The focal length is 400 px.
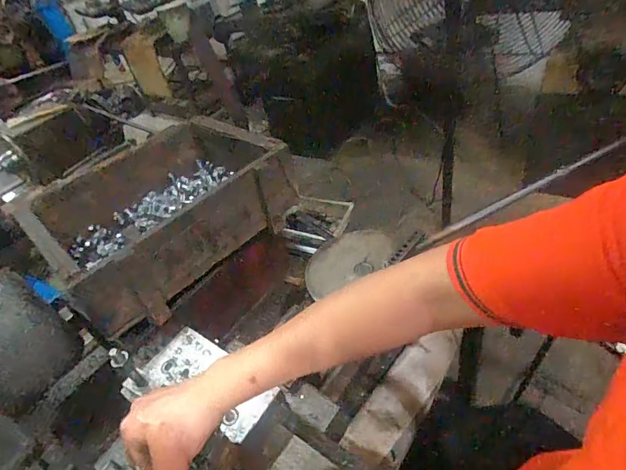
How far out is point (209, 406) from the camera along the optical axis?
353mm

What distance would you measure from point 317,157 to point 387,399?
0.555m

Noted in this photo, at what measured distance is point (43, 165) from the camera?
116.7 cm

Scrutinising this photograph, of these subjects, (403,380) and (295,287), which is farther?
(295,287)

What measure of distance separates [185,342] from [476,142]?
0.733 metres

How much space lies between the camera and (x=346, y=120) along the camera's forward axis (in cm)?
83.5

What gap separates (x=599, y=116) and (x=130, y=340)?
37.31 inches

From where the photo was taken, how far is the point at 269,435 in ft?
1.522

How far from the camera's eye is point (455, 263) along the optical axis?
1.114 feet

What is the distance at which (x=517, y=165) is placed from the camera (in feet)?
3.093

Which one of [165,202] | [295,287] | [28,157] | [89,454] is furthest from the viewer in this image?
[28,157]

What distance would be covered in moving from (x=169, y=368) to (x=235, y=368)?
206mm

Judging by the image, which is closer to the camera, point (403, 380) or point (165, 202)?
point (403, 380)

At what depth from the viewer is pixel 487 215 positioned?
750 millimetres

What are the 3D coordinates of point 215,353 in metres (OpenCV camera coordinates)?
(-0.129, 0.156, 0.529)

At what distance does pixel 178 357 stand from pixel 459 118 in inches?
27.65

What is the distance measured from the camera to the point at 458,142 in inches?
35.10

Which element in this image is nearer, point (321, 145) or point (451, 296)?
point (451, 296)

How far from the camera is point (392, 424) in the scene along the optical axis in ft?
1.972

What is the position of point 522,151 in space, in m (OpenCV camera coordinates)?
(0.463, -0.184, 0.895)

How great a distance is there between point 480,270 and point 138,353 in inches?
19.13

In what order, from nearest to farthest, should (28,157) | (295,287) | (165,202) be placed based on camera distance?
(165,202)
(295,287)
(28,157)

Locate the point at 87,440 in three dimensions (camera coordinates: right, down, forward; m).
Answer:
(-0.333, 0.303, 0.587)
